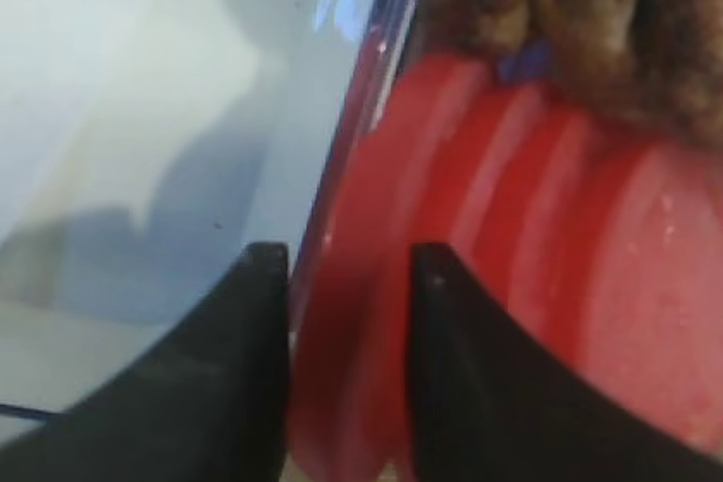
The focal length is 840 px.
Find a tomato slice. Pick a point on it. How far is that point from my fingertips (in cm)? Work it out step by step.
Where the fingertips would meet: at (351, 306), depth ≈ 12.2 cm
Tomato slice: at (381, 186), depth ≈ 12.0 cm
Forward = object depth − fingertip depth = 12.0 − 12.2 = -0.2 cm
Right of the fingertips ≈ 0.4 cm
Down from the fingertips ≈ -1.8 cm
Straight-line distance = √(forward² + right² + down²) = √((-0.2)² + 0.4² + (-1.8)²) = 1.9 cm
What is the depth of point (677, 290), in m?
0.172
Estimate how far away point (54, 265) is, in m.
0.174
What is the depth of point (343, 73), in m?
0.176
